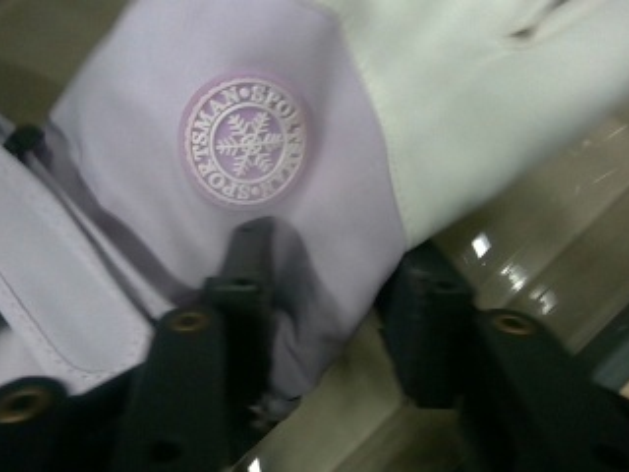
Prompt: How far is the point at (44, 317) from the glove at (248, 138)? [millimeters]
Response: Approx. 54 millimetres

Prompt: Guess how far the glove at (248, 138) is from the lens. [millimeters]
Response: Approx. 86 millimetres

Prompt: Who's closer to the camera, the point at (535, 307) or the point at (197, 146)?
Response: The point at (197, 146)

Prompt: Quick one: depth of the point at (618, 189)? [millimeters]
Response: Approx. 165 millimetres

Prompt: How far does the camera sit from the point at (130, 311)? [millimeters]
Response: Approx. 80 millimetres

